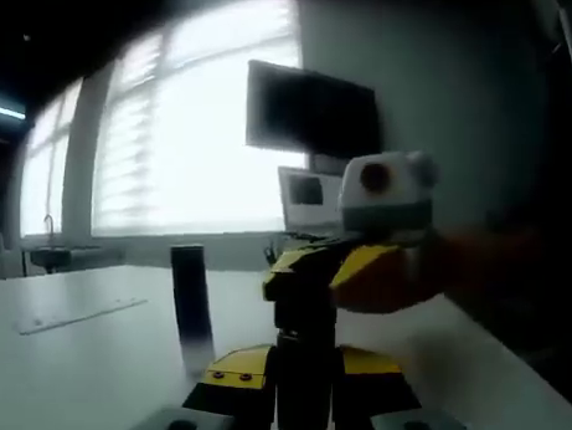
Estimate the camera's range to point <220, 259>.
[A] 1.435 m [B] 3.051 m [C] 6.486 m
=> [A]
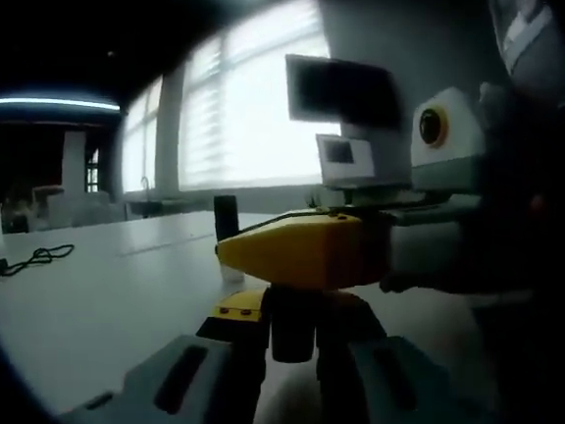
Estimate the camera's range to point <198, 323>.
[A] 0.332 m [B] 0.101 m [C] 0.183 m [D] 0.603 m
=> [C]
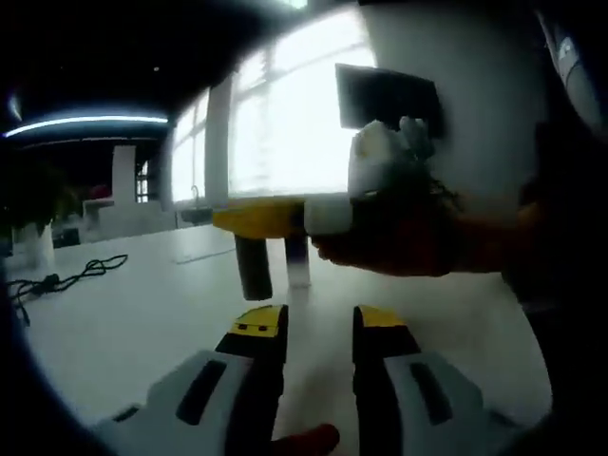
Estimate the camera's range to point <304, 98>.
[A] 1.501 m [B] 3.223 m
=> [A]
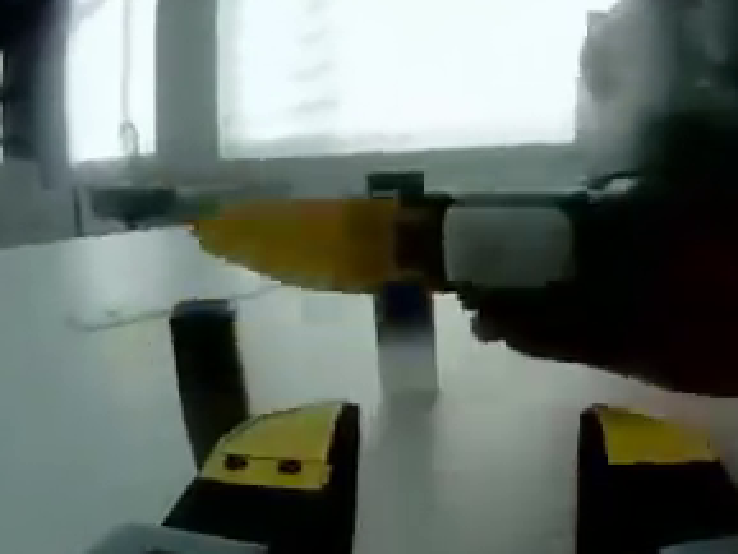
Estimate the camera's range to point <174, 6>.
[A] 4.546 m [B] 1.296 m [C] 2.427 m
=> [C]
